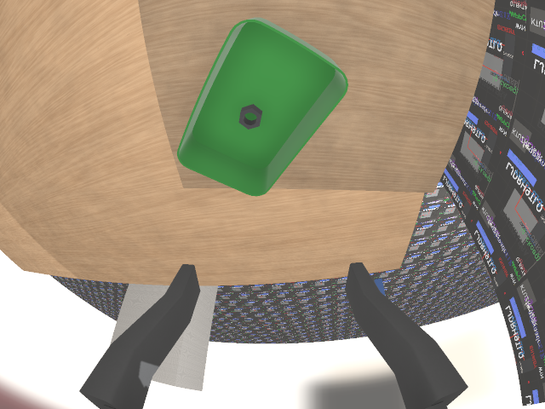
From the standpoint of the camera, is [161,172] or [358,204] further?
[358,204]

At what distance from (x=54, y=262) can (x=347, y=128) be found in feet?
3.589

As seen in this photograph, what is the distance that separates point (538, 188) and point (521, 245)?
0.137m

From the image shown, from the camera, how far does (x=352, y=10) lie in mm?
194

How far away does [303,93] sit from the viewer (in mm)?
268

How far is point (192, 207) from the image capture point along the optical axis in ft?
1.381

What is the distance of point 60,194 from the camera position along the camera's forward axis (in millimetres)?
413

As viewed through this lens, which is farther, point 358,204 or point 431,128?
point 358,204

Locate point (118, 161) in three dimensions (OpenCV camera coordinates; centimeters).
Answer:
(-25.6, -7.2, 35.0)

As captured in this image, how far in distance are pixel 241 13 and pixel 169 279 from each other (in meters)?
0.663

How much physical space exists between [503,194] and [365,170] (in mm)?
404

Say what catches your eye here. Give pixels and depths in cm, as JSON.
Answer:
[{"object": "bin", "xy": [272, 88], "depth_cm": 26.5}, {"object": "nut", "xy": [248, 122], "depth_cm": 29.2}]

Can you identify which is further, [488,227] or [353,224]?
[488,227]

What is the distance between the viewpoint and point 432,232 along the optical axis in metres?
1.598

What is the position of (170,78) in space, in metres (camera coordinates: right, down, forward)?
(-0.125, -0.155, 0.258)

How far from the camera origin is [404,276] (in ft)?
6.855

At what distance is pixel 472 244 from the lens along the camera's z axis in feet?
5.630

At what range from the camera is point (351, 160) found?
337 millimetres
